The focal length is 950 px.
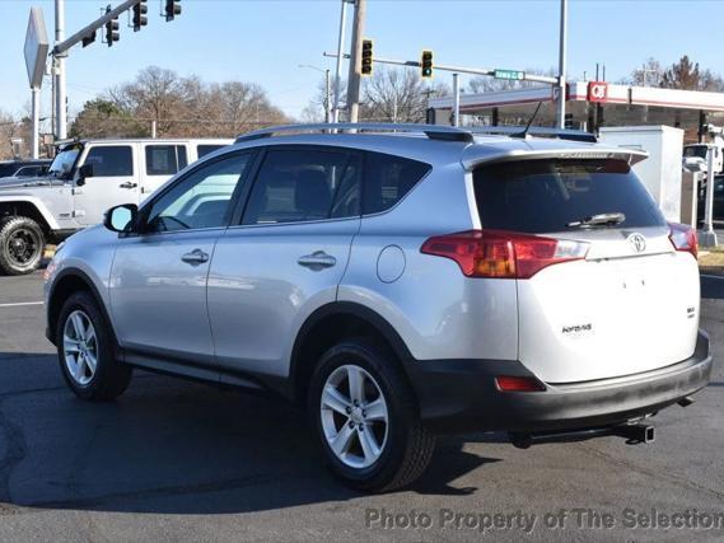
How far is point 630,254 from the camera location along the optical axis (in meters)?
4.66

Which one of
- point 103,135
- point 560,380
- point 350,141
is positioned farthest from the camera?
point 103,135

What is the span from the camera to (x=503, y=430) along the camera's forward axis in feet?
14.6

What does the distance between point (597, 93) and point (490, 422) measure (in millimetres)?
38158

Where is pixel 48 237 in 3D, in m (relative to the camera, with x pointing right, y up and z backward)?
(-5.29, 0.58, -16.06)

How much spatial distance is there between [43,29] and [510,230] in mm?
24956

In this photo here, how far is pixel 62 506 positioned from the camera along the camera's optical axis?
467 cm

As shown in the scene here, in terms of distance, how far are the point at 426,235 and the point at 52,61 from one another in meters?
25.9

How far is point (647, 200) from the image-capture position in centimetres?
512

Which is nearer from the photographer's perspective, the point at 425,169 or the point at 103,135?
the point at 425,169

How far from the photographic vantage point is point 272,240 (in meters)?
5.31

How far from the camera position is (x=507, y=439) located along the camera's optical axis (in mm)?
5942

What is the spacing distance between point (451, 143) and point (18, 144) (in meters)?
48.5

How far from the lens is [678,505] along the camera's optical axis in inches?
190

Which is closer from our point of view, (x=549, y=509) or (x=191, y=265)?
(x=549, y=509)

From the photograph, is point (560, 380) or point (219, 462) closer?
point (560, 380)

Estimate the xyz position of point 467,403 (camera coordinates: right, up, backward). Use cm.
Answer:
(49, -61, -438)

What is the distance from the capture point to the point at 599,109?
45.9 metres

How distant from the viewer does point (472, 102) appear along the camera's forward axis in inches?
1836

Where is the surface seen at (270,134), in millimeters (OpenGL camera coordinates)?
(-565, 848, -5871)

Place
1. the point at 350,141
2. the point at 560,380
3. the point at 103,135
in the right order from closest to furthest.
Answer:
the point at 560,380 → the point at 350,141 → the point at 103,135

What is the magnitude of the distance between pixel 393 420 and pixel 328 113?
164 ft

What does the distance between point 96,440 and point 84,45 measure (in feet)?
78.4
